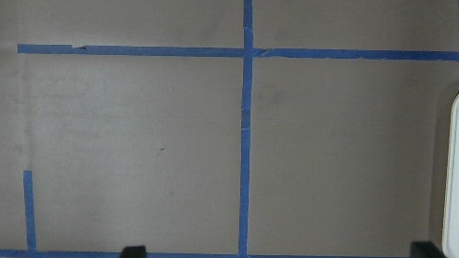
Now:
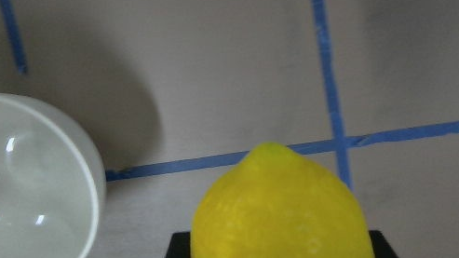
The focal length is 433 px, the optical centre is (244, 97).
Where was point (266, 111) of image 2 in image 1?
[198, 18]
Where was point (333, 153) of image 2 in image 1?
[241, 59]
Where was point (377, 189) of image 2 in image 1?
[271, 93]
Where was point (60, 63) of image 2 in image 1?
out of view
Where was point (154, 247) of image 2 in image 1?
[92, 114]
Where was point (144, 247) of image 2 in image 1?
[85, 112]
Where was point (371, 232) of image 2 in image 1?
on the gripper
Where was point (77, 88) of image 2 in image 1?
out of view
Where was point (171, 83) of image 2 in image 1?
out of view
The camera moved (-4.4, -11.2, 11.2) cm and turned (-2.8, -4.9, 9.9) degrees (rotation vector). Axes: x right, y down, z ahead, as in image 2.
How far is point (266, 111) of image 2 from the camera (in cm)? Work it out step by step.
In image 1: (198, 18)
Lens distortion: small
Without the rotation = (198, 18) rotated by (2.8, 4.9, -9.9) degrees = (220, 3)
Parallax in y = 3 − 111 = -108 px
Pixels from centre = 3 − 97 = -94 px
Depth = (focal length × move down − pixels from centre × move ahead) / parallax = (433 × (-11.2) − (-94) × 11.2) / (-108) = (-4849.6 − (-1052.8)) / (-108) = -3796.8 / (-108) = 35.2 cm
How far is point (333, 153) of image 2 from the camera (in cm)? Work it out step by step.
In image 1: (241, 59)
Lens distortion: small
Without the rotation = (241, 59) rotated by (2.8, 4.9, -9.9) degrees = (270, 35)
Parallax in y = 35 − 153 = -118 px
Pixels from centre = 35 − 97 = -62 px
Depth = (focal length × move down − pixels from centre × move ahead) / parallax = (433 × (-11.2) − (-62) × 11.2) / (-118) = (-4849.6 − (-694.4)) / (-118) = -4155.2 / (-118) = 35.2 cm
